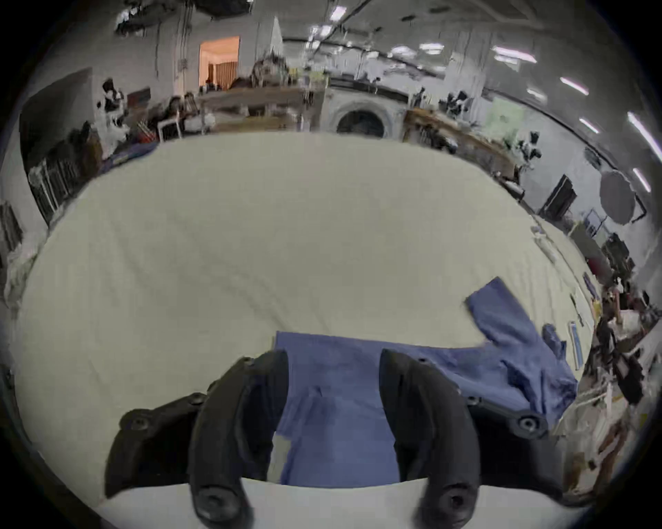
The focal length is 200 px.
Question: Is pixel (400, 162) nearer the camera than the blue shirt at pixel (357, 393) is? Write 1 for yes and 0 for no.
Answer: 0

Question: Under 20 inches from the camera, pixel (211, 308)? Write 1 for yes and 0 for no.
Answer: 1

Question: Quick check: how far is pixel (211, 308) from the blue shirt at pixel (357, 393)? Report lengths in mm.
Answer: It comes to 172 millimetres.

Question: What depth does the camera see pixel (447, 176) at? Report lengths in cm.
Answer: The depth is 57.5 centimetres.

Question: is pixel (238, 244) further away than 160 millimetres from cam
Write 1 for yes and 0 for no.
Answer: 1

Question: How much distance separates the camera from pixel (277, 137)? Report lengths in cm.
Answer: It's about 57.4 centimetres away.

